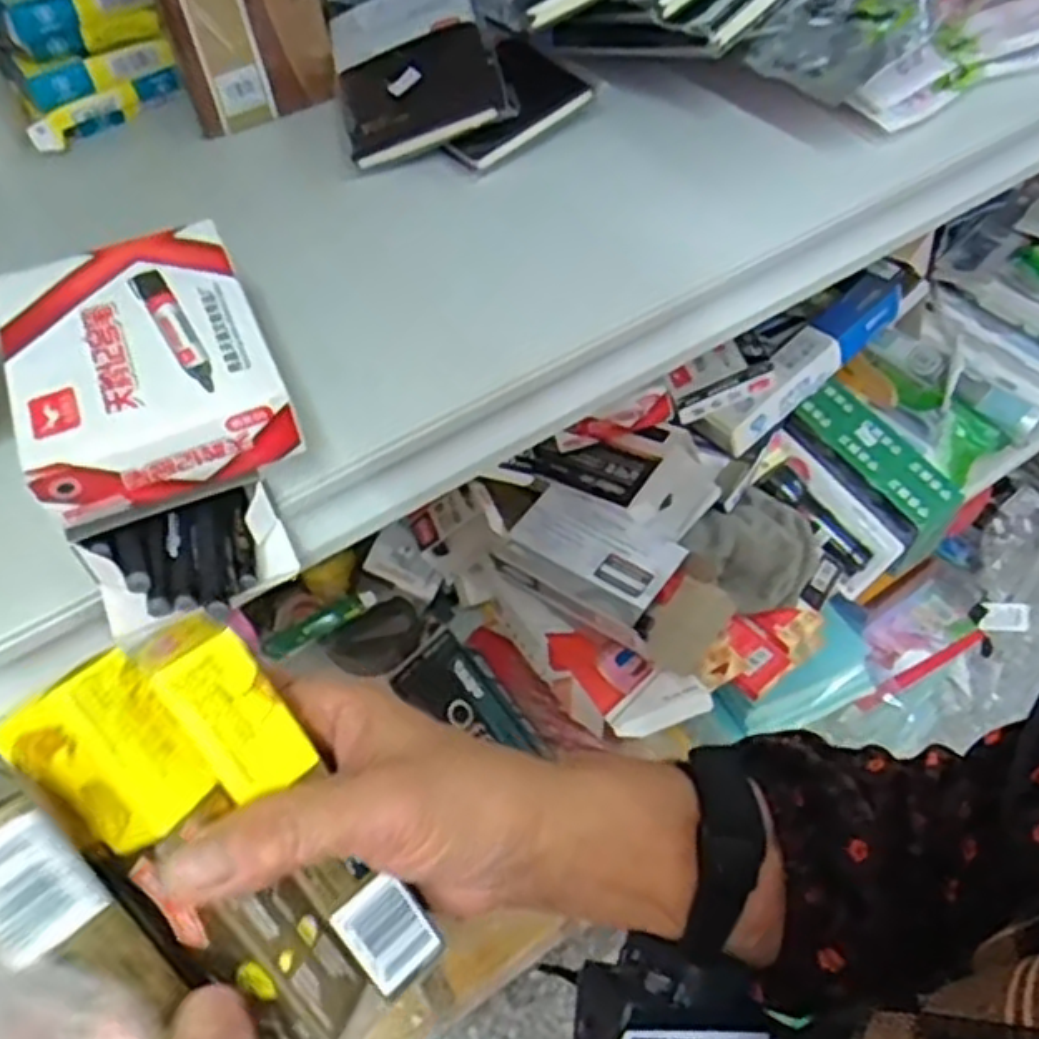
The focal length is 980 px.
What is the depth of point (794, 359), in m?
0.886
